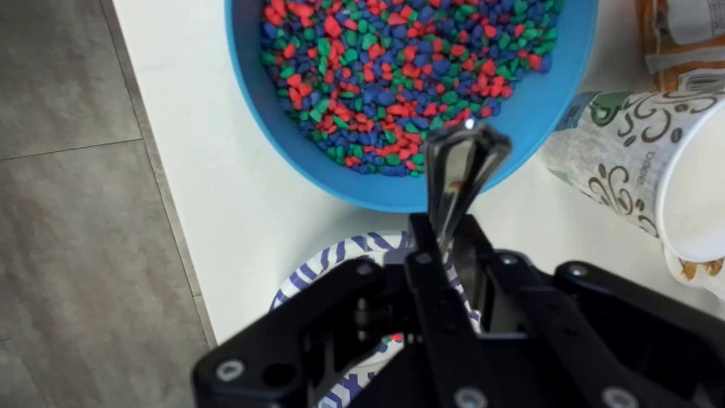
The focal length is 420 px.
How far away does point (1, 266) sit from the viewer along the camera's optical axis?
3.423 feet

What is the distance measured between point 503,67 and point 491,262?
14.3 centimetres

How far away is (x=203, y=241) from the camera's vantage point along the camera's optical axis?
262mm

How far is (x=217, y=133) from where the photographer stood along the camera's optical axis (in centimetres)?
24.1

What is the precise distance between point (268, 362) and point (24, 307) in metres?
1.36

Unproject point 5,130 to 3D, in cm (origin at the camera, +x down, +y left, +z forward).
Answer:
(-17.0, 81.4, 94.2)

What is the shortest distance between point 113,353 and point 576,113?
136.5 centimetres

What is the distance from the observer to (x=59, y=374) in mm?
1185

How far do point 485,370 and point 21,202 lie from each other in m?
1.26

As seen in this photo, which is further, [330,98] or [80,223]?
[80,223]

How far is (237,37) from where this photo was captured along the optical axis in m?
0.17

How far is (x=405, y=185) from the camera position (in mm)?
226

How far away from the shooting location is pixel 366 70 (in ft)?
0.73

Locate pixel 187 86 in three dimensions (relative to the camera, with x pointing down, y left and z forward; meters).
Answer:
(-0.065, 0.098, 0.229)

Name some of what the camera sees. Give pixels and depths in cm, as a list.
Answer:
- patterned paper plate [317,263]: 24.6 cm
- paper cup [628,158]: 21.5 cm
- bench [221,187]: 25.2 cm
- blue bowl [348,190]: 20.7 cm
- metal spoon [453,170]: 14.7 cm

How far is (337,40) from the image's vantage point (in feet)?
0.70

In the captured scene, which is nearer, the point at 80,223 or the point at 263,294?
the point at 263,294

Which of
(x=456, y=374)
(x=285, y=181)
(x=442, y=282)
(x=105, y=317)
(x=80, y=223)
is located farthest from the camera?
(x=105, y=317)
